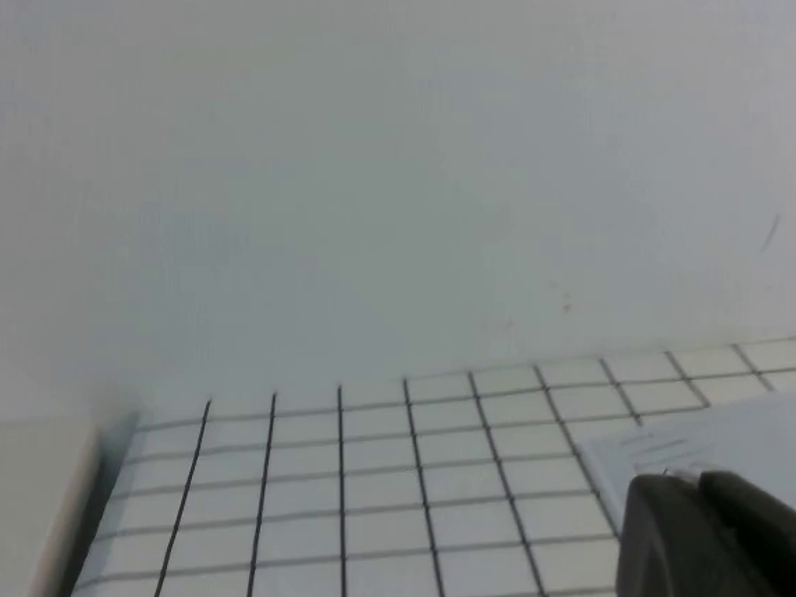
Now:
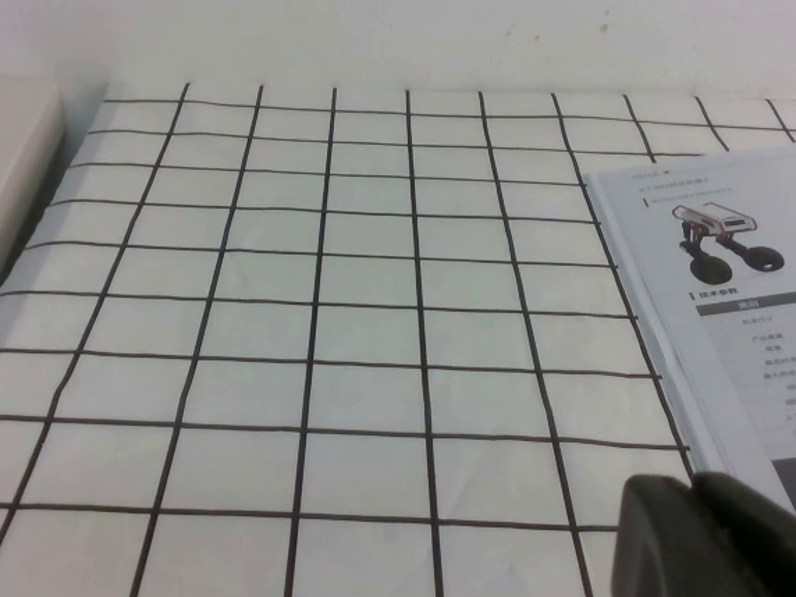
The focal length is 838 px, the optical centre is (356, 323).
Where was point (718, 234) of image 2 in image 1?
hidden
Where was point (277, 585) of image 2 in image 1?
out of view
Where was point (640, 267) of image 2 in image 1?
hidden
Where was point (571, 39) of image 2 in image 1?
[542, 319]
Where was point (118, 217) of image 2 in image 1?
[158, 544]
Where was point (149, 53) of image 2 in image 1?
[174, 380]
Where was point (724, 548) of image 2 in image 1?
on the gripper
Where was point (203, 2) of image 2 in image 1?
[218, 332]
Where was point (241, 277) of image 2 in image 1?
[273, 592]
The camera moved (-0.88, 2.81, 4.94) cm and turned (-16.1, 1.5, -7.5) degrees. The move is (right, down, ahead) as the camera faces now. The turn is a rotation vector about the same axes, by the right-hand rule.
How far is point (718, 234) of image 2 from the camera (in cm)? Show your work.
Same point in image 1: hidden, so can't triangulate
Estimated depth ≈ 42.5 cm
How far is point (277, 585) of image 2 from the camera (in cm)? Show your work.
Same point in image 1: out of view, so can't triangulate
Estimated depth ≈ 27.3 cm
